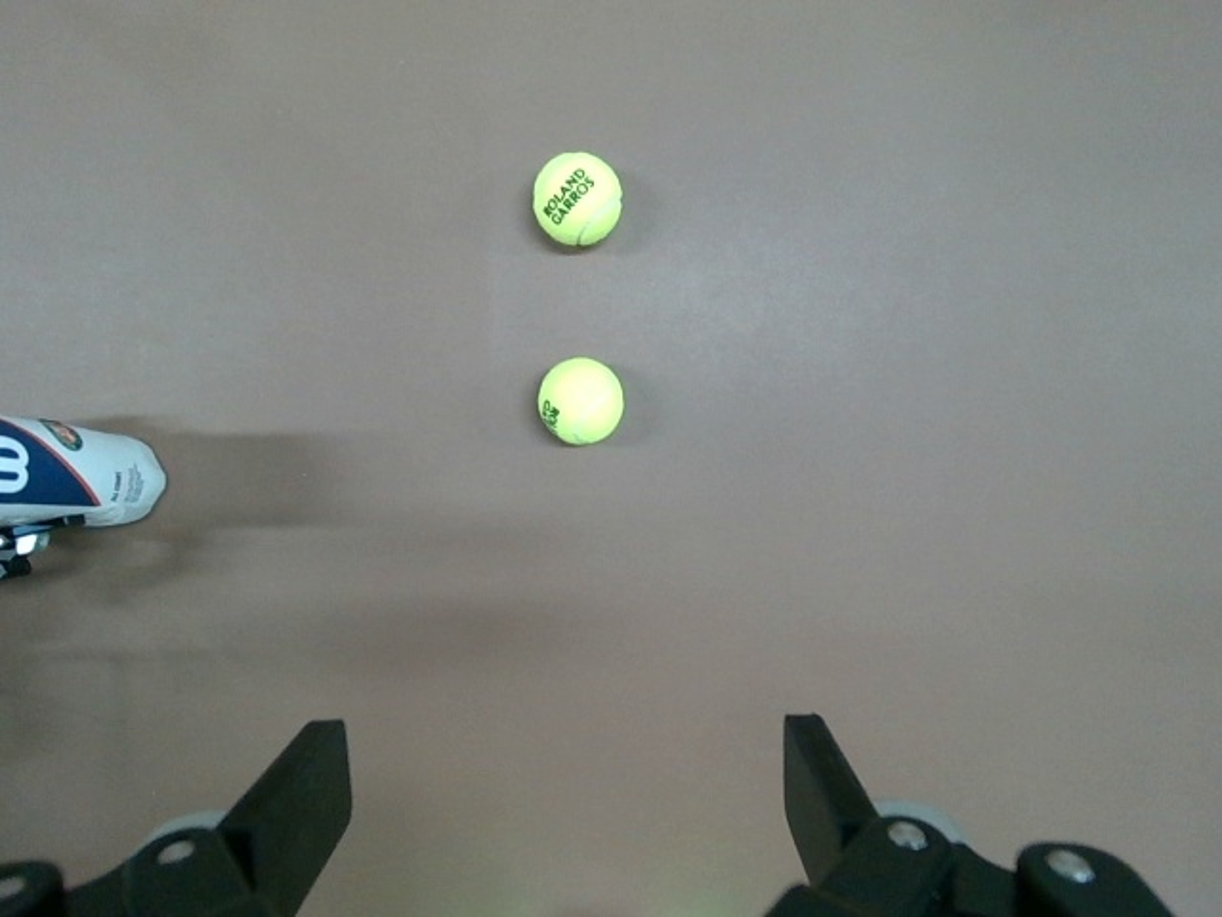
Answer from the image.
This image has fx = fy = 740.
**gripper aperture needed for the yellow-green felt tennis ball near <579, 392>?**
Probably around 6.5 cm.

